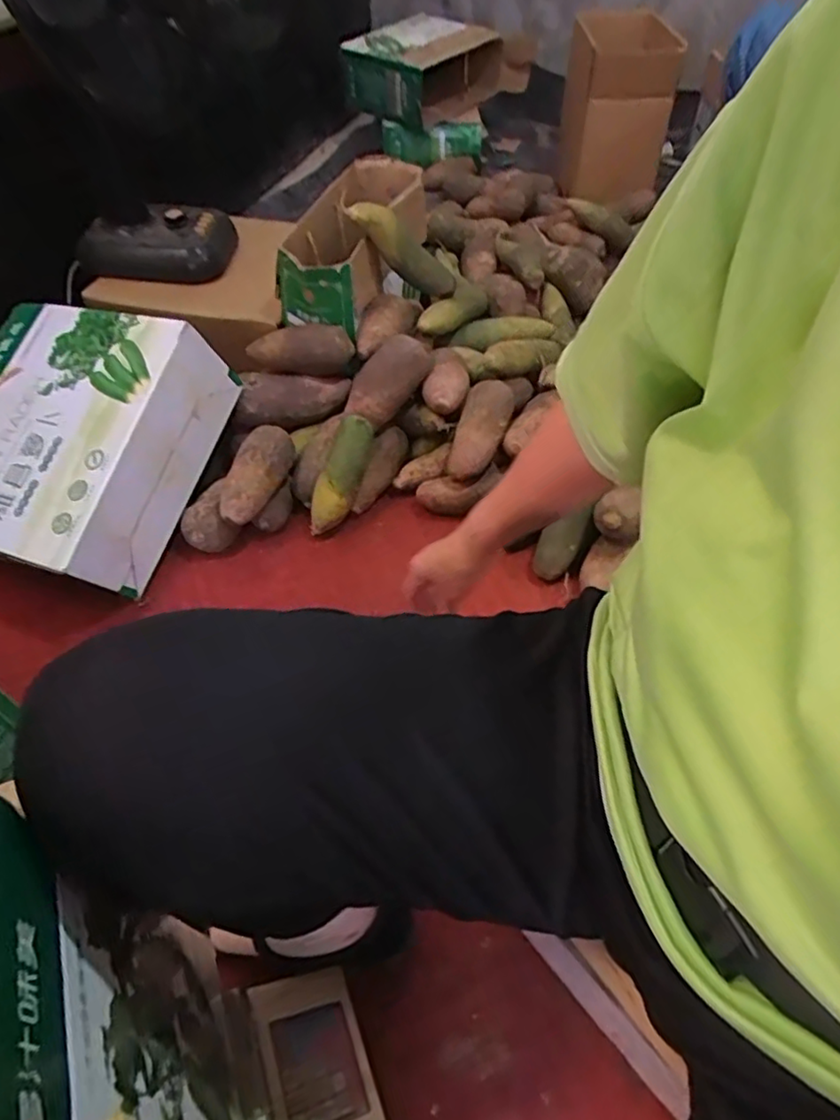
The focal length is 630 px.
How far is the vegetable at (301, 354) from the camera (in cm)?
95.3
